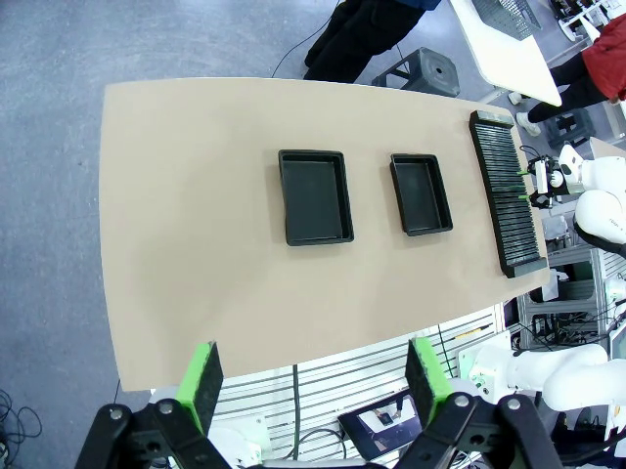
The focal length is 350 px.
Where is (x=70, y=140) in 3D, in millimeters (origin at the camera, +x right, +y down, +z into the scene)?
(-1096, -449, 1283)

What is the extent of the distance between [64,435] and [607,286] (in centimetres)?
278.8

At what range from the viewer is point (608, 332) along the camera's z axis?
1357 mm

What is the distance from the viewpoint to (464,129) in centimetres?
91.0

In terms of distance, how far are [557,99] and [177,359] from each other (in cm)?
168.9

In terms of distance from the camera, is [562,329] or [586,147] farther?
[586,147]

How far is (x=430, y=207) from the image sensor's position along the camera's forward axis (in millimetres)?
814

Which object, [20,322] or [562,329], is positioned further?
[562,329]

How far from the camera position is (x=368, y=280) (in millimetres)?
724

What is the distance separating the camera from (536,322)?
6.385 feet

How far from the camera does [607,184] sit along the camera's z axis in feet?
1.889

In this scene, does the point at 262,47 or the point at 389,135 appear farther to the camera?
the point at 262,47

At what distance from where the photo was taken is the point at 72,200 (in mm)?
1261

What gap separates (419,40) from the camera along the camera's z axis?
2166 millimetres

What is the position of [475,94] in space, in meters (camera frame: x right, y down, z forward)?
(1.211, -1.085, 2.286)

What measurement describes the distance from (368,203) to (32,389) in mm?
1543

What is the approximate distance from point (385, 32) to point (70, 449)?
7.104ft

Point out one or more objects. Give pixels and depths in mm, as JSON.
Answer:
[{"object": "rack", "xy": [504, 191], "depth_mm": 901}]
